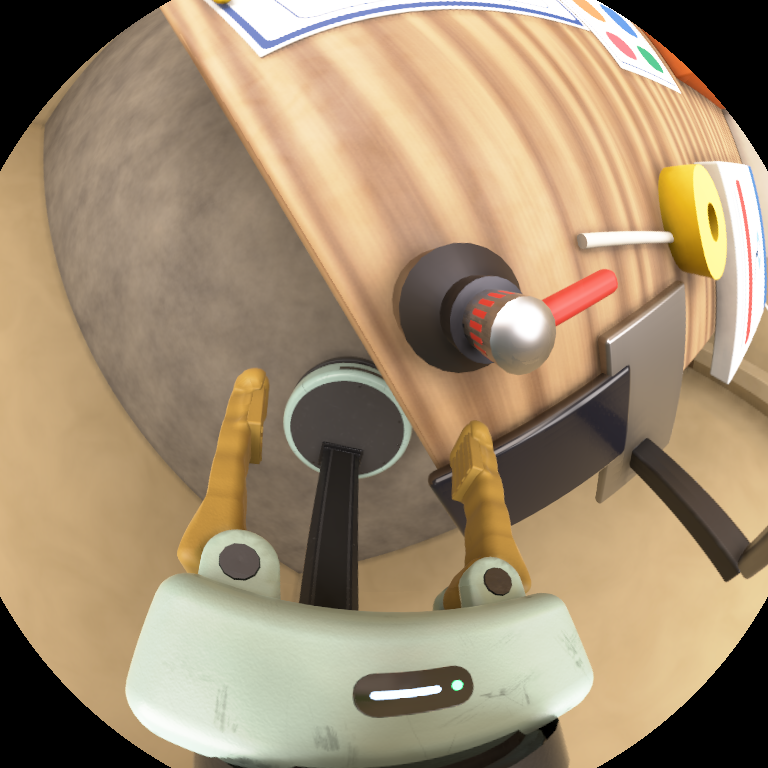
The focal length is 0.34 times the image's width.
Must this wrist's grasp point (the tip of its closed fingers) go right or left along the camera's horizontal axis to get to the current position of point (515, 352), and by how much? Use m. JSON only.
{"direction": "right", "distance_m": 0.049}

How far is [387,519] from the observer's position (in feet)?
4.310

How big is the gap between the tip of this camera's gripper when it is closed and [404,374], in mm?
52

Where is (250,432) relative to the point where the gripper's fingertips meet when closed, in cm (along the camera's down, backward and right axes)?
(-0.1, 4.7, -4.0)

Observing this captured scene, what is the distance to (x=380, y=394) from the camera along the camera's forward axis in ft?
2.558

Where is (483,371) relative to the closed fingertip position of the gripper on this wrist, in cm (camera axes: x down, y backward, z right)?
(-2.7, -4.3, 7.9)

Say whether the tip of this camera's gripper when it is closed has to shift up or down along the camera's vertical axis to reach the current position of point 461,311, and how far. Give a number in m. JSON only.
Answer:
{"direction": "up", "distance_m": 0.046}

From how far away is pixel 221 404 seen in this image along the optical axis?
3.203 ft

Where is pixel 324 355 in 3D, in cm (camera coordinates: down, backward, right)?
(-10.2, -92.7, -21.3)

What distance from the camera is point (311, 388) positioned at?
75.8cm

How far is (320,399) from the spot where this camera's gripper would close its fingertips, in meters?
0.665

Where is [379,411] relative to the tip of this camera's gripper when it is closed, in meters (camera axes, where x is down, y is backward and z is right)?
(0.065, -0.668, -0.005)

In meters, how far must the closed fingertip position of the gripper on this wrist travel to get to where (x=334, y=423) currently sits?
0.699

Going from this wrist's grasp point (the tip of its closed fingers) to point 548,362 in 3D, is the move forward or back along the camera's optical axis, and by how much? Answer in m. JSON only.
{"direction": "forward", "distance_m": 0.043}

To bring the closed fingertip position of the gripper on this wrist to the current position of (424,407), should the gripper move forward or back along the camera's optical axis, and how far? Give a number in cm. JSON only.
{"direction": "forward", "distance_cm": 5.1}

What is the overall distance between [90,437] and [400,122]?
1.581m

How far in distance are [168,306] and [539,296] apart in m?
1.191

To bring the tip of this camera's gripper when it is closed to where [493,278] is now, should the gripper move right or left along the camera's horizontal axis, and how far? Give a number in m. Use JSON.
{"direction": "right", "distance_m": 0.051}

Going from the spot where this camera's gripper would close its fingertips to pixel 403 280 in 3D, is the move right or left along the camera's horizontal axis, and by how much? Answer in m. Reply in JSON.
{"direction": "right", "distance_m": 0.019}

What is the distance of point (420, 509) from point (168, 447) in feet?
4.611
